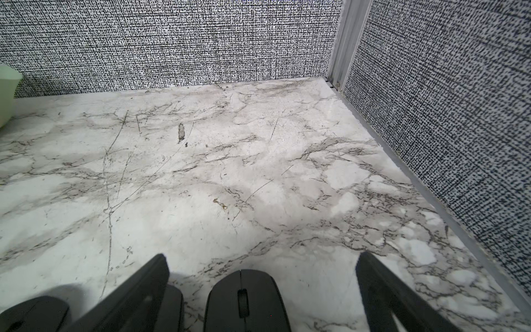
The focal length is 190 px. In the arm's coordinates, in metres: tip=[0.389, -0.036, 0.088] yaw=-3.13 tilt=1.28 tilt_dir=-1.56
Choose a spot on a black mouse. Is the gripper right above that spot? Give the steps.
Black mouse: pixel (39, 315)
Going straight down, the gripper lands at: (259, 304)
Error right in the image ≈ -0.155 m
Error up in the image ≈ -0.010 m
Image right, in the arm's axes = (cos(yaw), sin(yaw)) = (cos(-3.13), sin(-3.13)) = (-1.000, -0.012)
Image up, in the arm's axes = (-sin(yaw), cos(yaw)) = (0.012, -1.000)
Move = error right × image right + error up × image up = -0.155 × (-1.000, -0.012) + (-0.010) × (0.012, -1.000) = (0.155, 0.012) m
New position = tip + move = (0.389, -0.036) + (0.155, 0.012) = (0.544, -0.024) m
Length of the move = √(0.155² + 0.012²) = 0.155 m
Lined up (within 0.02 m)? 0.155 ≥ 0.02, so no
